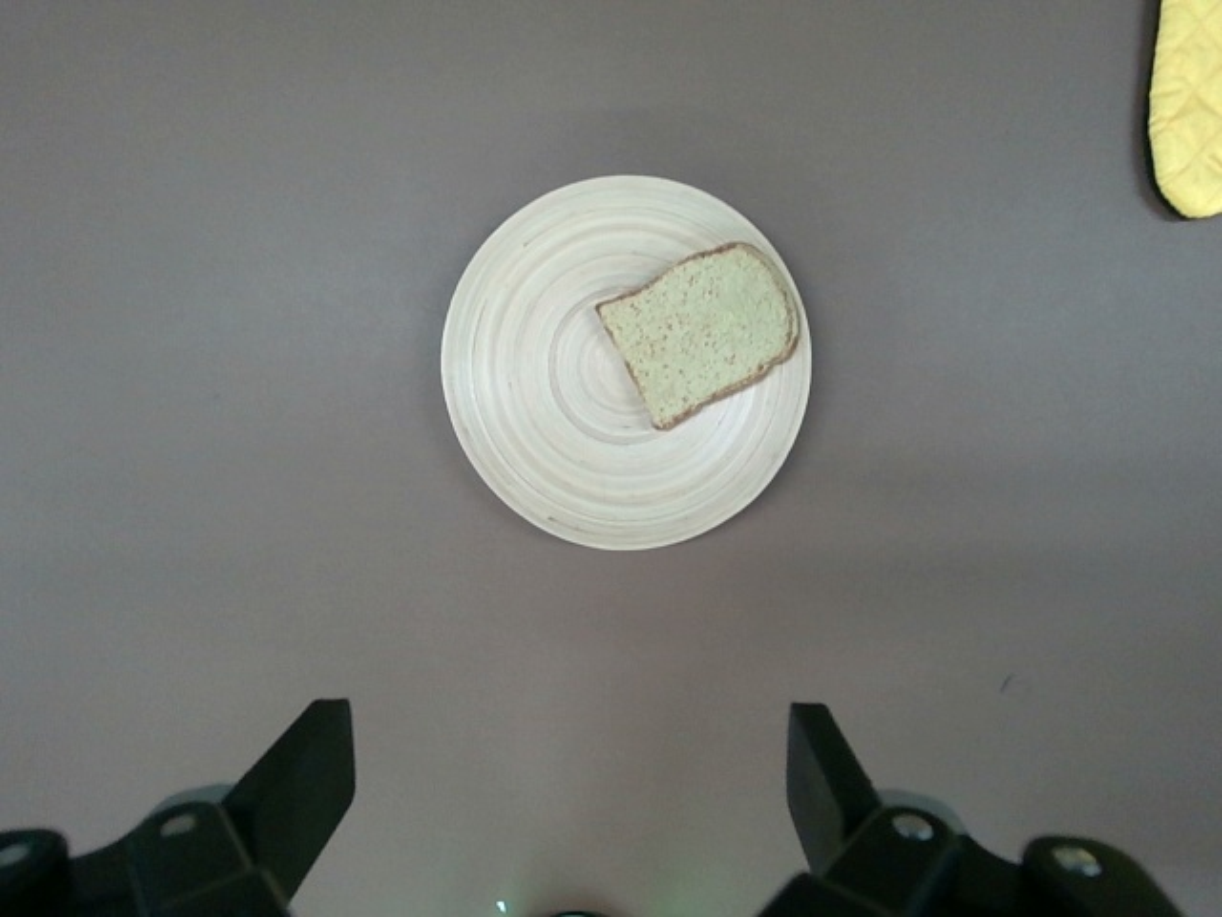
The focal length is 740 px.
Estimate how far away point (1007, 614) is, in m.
0.65
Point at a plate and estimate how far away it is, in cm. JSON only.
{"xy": [545, 405], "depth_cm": 63.8}
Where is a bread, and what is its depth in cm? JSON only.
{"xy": [701, 333], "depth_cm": 59.7}
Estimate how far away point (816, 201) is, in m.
0.62
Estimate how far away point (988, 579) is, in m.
0.65
